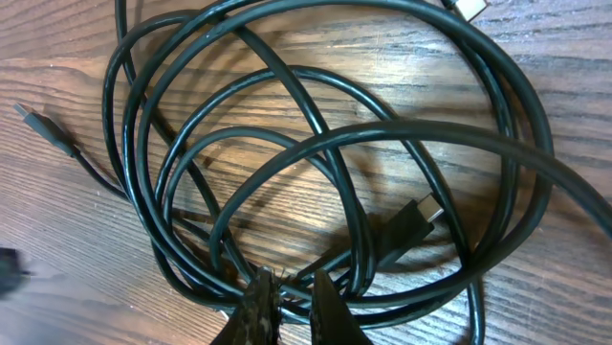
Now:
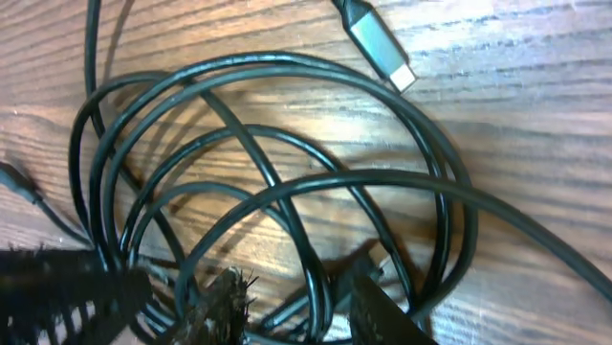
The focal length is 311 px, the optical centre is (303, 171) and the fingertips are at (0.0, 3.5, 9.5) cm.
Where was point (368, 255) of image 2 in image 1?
[417, 210]
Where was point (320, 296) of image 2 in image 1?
[364, 253]
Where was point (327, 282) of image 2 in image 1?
[372, 238]
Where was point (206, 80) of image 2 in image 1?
[242, 13]
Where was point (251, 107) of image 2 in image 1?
[290, 49]
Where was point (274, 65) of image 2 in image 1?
out of view
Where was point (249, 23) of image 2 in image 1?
out of view
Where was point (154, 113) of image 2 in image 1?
[185, 54]
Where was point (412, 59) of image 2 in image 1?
out of view
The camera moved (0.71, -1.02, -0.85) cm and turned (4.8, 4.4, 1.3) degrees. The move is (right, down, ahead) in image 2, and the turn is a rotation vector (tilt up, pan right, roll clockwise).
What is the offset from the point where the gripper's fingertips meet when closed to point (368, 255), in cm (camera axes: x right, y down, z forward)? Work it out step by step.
Match in image 1: (417, 210)
Lens distortion: small
Without the rotation = (417, 210) rotated by (-4.8, -4.4, -1.3) degrees = (393, 233)
Disparity in x = 393 - 368 = 25 px
Pixels from centre = 393 - 303 = 90 px
Depth = (focal length * move right - pixels from centre * move ahead) / disparity = (311 * 0.71 - 90 * (-0.85)) / 25 = (220.81 - (-76.5)) / 25 = 297.31 / 25 = 11.9 cm
Right of the camera = (x - centre x) * depth / focal length = (368 - 303) * 11.9 / 311 = 2.5 cm
Down from the camera = (y - centre y) * depth / focal length = (255 - 171) * 11.9 / 311 = 3.2 cm
From the fingertips = (right, down, depth) - fingertips = (2.5, 3.2, 11.9) - (0.0, 3.5, 9.5) = (2.5, -0.3, 2.4) cm
Is that point where the fingertips would close? no
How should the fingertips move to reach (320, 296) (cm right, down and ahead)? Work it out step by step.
Match in image 1: (364, 253)
Lens distortion: small
Without the rotation = (364, 253) rotated by (-4.8, -4.4, -1.3) degrees = (343, 279)
Disparity in x = 343 - 320 = 23 px
Pixels from centre = 343 - 303 = 40 px
Depth = (focal length * move right - pixels from centre * move ahead) / disparity = (311 * 0.71 - 40 * (-0.85)) / 23 = (220.81 - (-34)) / 23 = 254.81 / 23 = 11.1 cm
Right of the camera = (x - centre x) * depth / focal length = (320 - 303) * 11.1 / 311 = 0.6 cm
Down from the camera = (y - centre y) * depth / focal length = (296 - 171) * 11.1 / 311 = 4.5 cm
From the fingertips = (right, down, depth) - fingertips = (0.6, 4.5, 11.1) - (0.0, 3.5, 9.5) = (0.6, 1.0, 1.6) cm
Is that point where the fingertips would close? maybe
